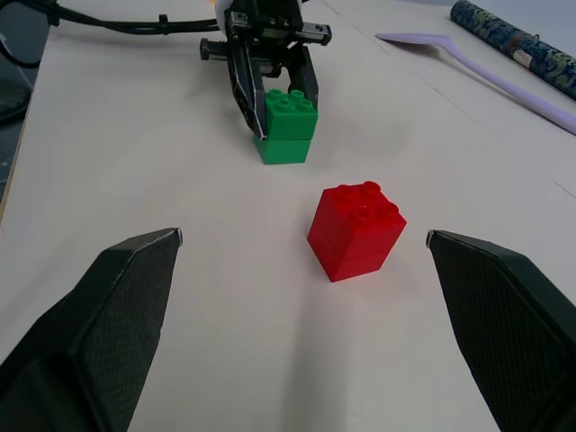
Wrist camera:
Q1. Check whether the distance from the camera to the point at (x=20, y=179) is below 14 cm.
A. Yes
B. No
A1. B.

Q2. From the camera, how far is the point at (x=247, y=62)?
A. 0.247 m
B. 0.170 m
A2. A.

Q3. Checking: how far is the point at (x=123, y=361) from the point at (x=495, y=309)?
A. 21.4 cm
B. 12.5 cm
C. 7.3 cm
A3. C.

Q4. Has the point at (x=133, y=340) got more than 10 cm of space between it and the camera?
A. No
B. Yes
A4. A.

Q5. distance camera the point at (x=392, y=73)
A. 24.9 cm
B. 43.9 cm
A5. B.

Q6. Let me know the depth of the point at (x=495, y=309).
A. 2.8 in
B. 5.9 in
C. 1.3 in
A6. A.

